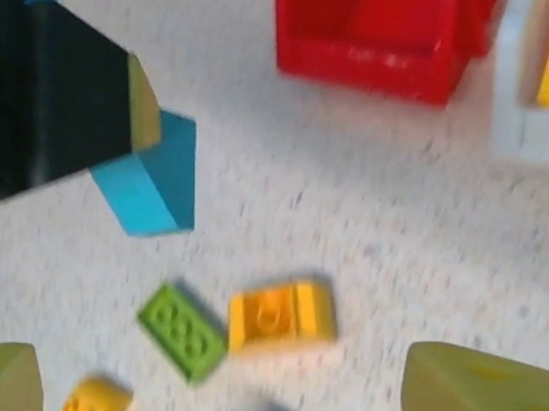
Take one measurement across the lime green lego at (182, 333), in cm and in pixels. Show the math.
Physical span ≈ 3.4 cm
Opposite edges: (164, 351), (203, 314)
Span in the image = √((203 - 164)² + (351 - 314)²) = 54 px
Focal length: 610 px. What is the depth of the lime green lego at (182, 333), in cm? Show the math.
Depth = focal length × physical span / span in the image = 610 × 3.4 / 54 = 38.4 cm
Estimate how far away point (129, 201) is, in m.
0.24
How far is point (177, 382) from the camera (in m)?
0.37
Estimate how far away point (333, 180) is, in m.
0.39
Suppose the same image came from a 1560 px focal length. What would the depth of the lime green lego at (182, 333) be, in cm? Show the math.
Depth = focal length × physical span / span in the image = 1560 × 3.4 / 54 = 98.2 cm
